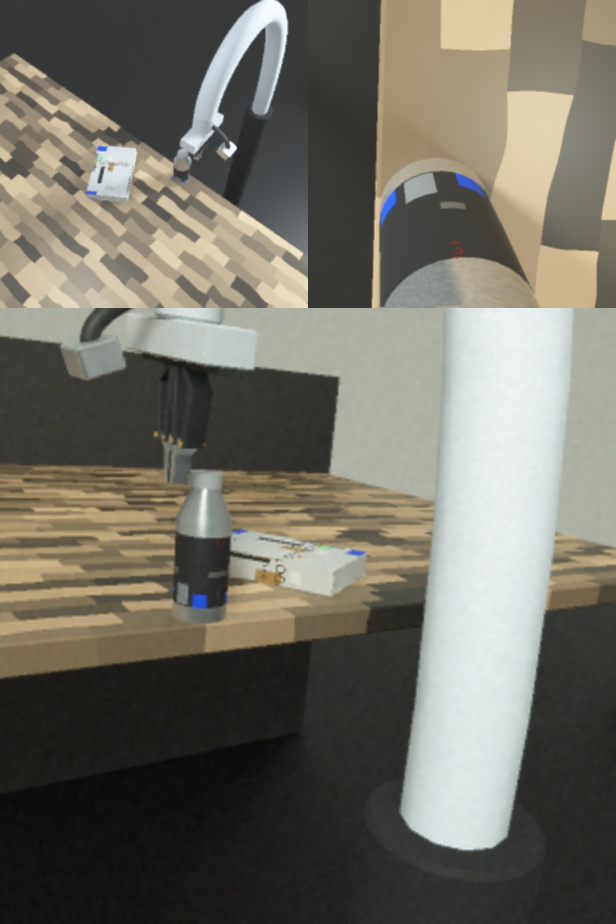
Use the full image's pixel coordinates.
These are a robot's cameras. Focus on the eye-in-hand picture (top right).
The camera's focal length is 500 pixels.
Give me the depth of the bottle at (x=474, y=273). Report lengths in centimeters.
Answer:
14.6 cm
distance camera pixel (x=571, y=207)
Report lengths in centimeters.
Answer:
24.8 cm
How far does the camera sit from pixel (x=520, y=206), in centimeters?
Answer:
24.4 cm
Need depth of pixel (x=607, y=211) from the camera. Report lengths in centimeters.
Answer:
25.2 cm
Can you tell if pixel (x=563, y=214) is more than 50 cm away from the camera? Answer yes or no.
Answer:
no
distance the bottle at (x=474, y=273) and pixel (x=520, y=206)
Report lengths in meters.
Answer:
0.101 m
